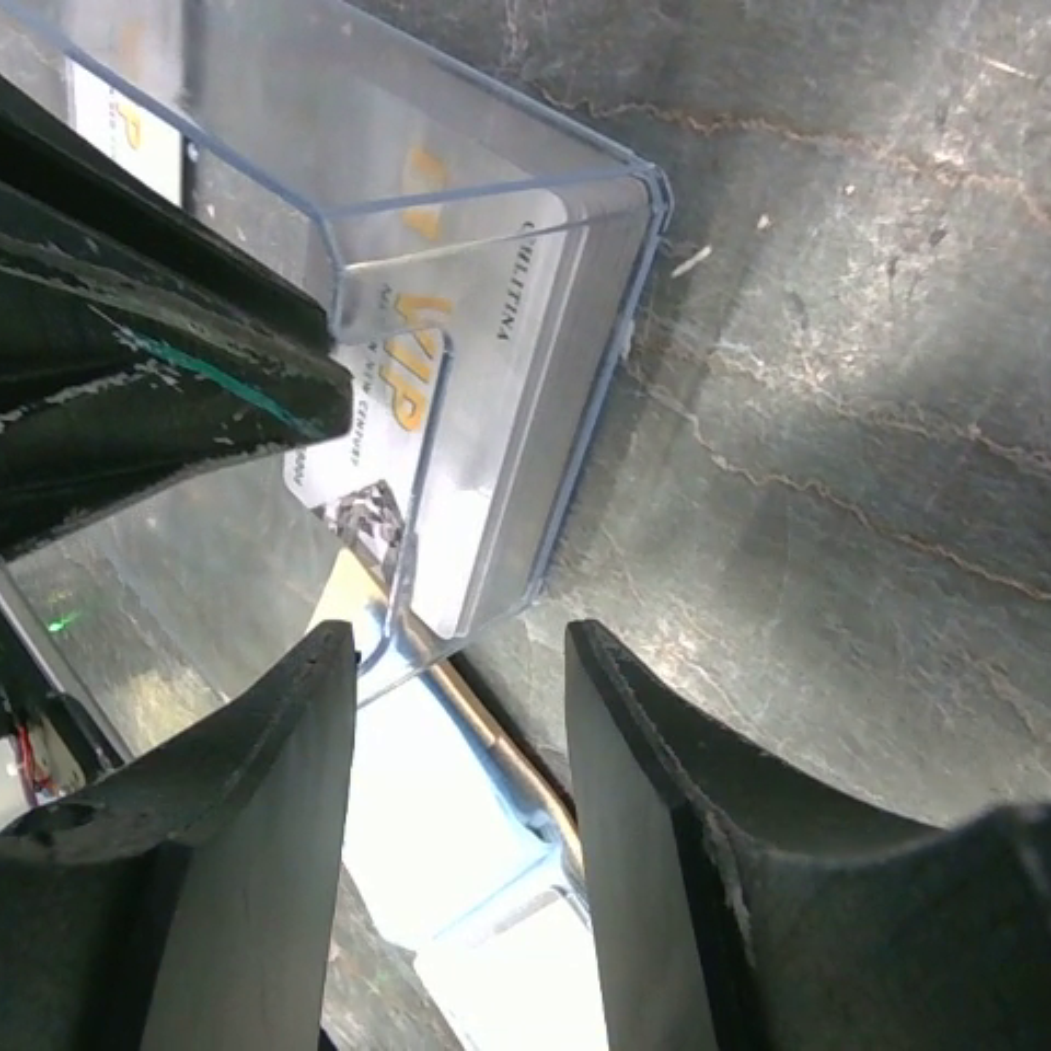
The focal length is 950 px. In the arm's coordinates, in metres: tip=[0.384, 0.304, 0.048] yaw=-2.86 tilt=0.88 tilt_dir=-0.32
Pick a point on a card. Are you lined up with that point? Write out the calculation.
Card: at (465, 373)
Where the gripper would land, going straight down: (608, 561)
Gap right in the picture ~ -0.012 m
Gap up in the picture ~ 0.038 m
Picture right, in the arm's axes = (cos(yaw), sin(yaw)) = (cos(-2.86), sin(-2.86)) = (-0.961, -0.278)
Picture up, in the arm's axes = (-sin(yaw), cos(yaw)) = (0.278, -0.961)
Move = gap right * picture right + gap up * picture up = -0.012 * (-0.961, -0.278) + 0.038 * (0.278, -0.961) = (0.022, -0.033) m
New position = tip + move = (0.384, 0.304) + (0.022, -0.033) = (0.406, 0.271) m
Length of the move = sqrt(0.022**2 + (-0.033)**2) = 0.040 m
Lined up (within 0.02 m)? 0.040 >= 0.02, so no
